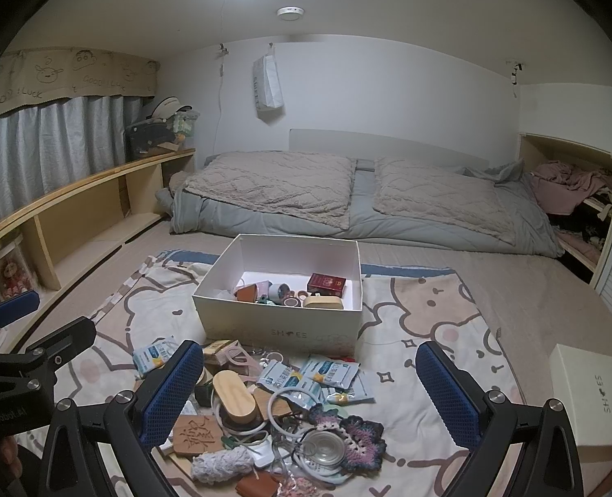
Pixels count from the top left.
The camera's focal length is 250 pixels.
**Question:** Looking from the camera, how much further away is the point at (117, 249) than the point at (521, 296)?
A. 207 mm
B. 109 mm
**Answer:** A. 207 mm

**Question:** Compare the depth of the point at (189, 371) and the point at (107, 241); which is closer to the camera?
A. the point at (107, 241)
B. the point at (189, 371)
**Answer:** B. the point at (189, 371)

**Question:** depth of the point at (512, 321)
A. 2660 mm
B. 862 mm
C. 491 mm
D. 1514 mm
**Answer:** C. 491 mm

**Question:** Give me the range from the camera to the point at (131, 243).
A. 843 mm
B. 3068 mm
C. 442 mm
D. 1608 mm
**Answer:** A. 843 mm

**Question:** Range to the point at (158, 220)?
A. 1081 mm
B. 622 mm
C. 358 mm
**Answer:** A. 1081 mm

